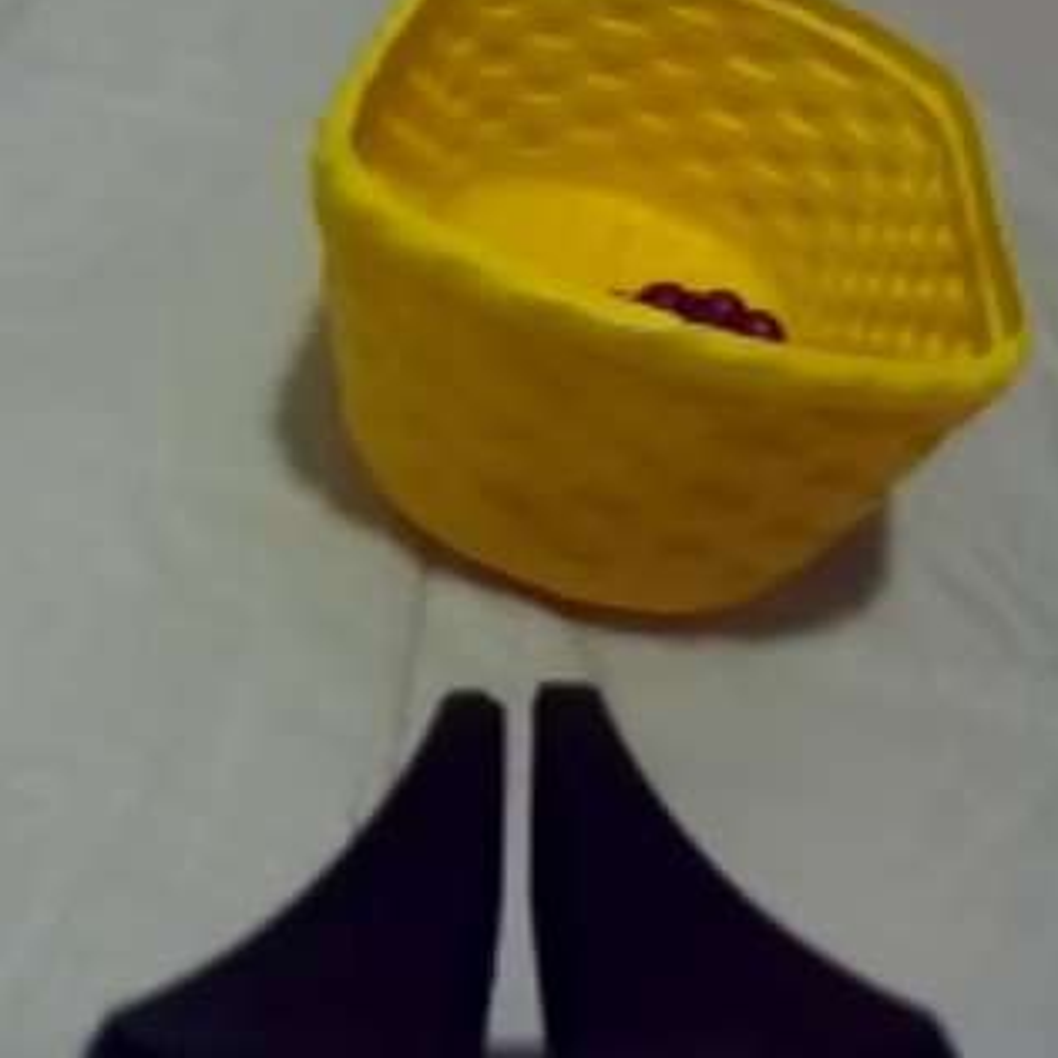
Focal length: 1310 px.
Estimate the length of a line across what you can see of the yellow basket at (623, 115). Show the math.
Actual span: about 16.0 cm
Edges: (326, 117), (951, 429)
Apparent span = sqrt((951 - 326)^2 + (429 - 117)^2) = 699 px
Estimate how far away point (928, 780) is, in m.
0.334
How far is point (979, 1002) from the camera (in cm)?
28.9
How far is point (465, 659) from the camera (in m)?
0.326
